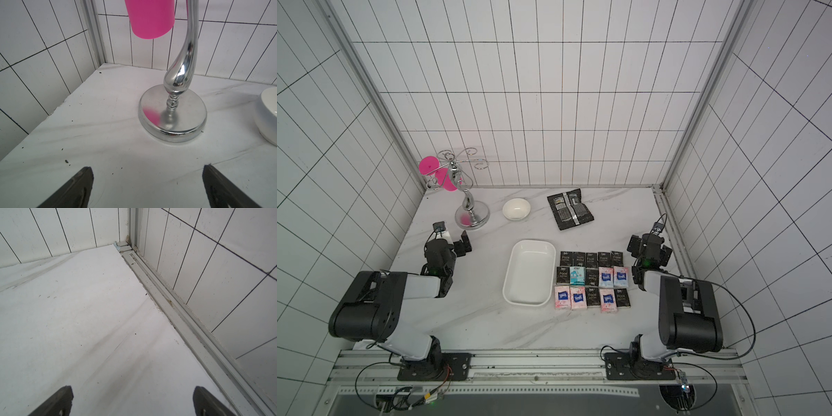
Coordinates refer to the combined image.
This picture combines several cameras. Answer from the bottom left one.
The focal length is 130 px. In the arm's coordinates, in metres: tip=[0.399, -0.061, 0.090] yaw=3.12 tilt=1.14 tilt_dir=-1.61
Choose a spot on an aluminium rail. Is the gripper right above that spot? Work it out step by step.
Aluminium rail: pixel (182, 317)
Spot straight below the gripper: (132, 408)
Error right in the image ≈ 0.104 m
Error up in the image ≈ 0.152 m
Image right, in the arm's axes = (cos(yaw), sin(yaw)) = (cos(3.12), sin(3.12)) = (-1.000, 0.022)
Image up, in the arm's axes = (-sin(yaw), cos(yaw)) = (-0.022, -1.000)
Move = error right × image right + error up × image up = 0.104 × (-1.000, 0.022) + 0.152 × (-0.022, -1.000) = (-0.107, -0.150) m
Target = tip + move = (0.399, -0.061) + (-0.107, -0.150) = (0.292, -0.211) m
Distance to move = √((-0.107)² + (-0.150)²) = 0.184 m
Lined up (within 0.02 m)? 0.184 ≥ 0.02, so no
